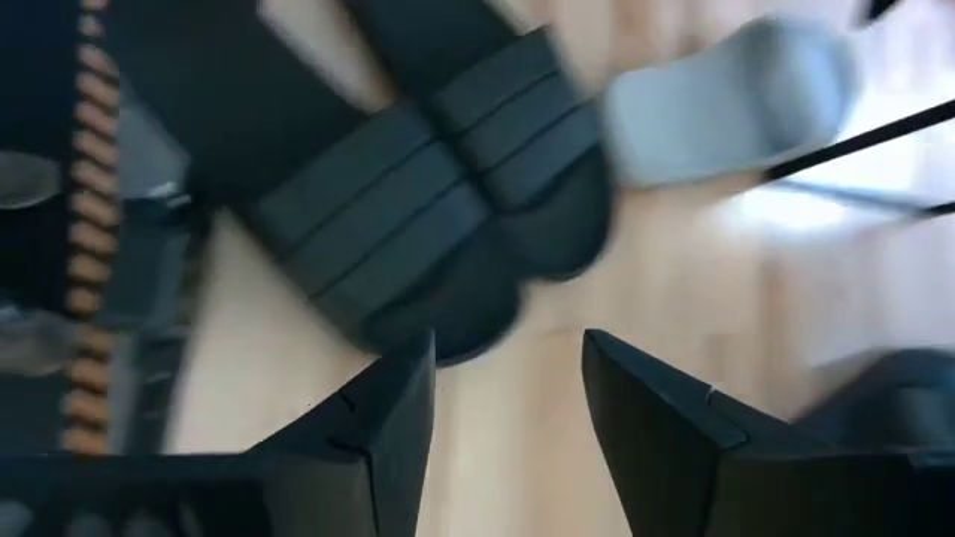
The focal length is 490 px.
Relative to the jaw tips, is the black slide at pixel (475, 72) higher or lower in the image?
Higher.
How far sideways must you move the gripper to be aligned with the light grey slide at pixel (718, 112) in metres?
0.177 right
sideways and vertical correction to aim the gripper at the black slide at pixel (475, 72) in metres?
0.011 left / 0.063 up
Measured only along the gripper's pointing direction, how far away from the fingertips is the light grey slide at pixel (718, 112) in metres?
0.298
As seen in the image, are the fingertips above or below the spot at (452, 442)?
Above.
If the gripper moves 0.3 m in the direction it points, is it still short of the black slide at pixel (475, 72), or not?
Nope.
